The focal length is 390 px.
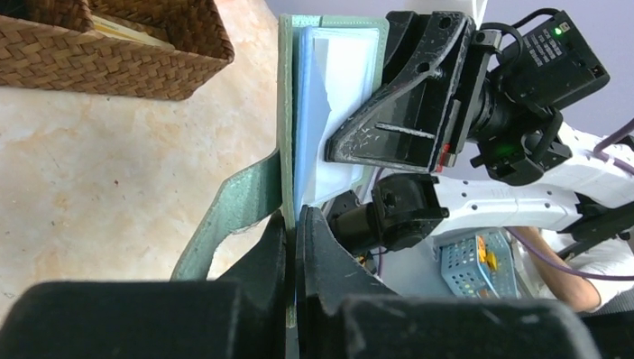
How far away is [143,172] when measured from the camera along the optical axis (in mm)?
349

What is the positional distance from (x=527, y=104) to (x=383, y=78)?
0.131m

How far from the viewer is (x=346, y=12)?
27.51 inches

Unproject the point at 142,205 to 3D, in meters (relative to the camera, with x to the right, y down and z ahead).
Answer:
(-0.154, 0.023, 0.337)

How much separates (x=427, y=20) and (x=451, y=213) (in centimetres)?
28.5

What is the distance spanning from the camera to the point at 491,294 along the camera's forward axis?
0.797 meters

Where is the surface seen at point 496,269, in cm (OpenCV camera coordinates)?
(45.0, 22.5, 100.5)

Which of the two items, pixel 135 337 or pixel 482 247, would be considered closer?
pixel 135 337

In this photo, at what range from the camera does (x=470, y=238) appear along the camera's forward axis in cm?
85.8

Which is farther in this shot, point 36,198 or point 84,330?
point 36,198

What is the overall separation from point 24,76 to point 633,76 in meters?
0.797

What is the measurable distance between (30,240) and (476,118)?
326 mm

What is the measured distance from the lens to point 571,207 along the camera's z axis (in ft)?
1.656

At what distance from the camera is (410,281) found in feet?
2.330

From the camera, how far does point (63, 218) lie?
0.279 m

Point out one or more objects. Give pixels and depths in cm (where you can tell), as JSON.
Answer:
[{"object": "card holder", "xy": [287, 84]}, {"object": "basket", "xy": [90, 59], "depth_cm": 28.1}]

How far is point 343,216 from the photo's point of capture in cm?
54.7

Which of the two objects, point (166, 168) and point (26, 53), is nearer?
point (26, 53)
